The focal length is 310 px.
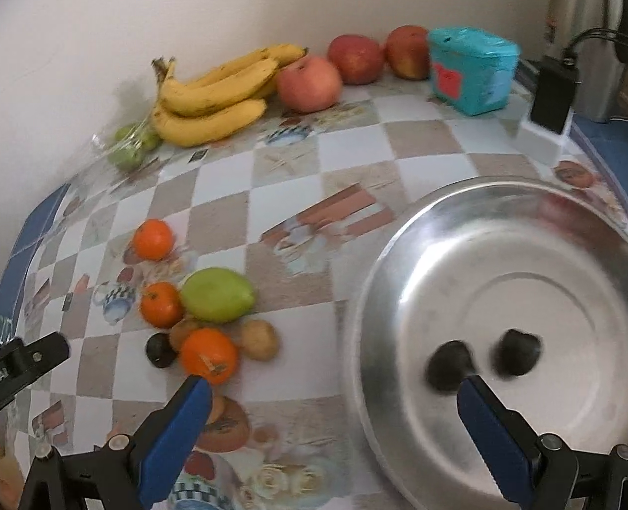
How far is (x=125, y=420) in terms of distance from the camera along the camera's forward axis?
0.611 ft

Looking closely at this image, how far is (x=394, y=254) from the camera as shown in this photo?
0.578 ft

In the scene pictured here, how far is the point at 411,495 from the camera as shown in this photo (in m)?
0.10

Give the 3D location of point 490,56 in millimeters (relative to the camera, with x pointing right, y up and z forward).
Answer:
(159, 196, 207)

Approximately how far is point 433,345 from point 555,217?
0.14 metres

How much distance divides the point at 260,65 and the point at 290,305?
288 millimetres

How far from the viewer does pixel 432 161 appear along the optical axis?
246 mm

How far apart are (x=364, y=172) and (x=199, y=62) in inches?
13.69

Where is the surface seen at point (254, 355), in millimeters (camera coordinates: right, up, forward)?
(-37, -61, 176)

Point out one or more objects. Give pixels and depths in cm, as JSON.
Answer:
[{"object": "charger block", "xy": [549, 106], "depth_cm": 18.6}, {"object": "steel bowl", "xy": [557, 275], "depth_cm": 16.5}, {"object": "green fruit", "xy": [218, 294], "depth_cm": 18.9}, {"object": "teal box", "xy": [475, 69], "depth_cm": 22.6}]

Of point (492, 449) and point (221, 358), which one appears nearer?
point (492, 449)

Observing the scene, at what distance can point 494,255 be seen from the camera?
0.608 feet

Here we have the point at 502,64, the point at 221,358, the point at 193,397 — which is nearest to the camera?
the point at 193,397

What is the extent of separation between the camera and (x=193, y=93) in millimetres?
316

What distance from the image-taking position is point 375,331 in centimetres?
16.1

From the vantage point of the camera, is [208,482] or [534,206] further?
[534,206]

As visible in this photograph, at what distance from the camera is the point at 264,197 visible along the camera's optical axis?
0.27m

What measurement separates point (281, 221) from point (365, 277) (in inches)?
4.18
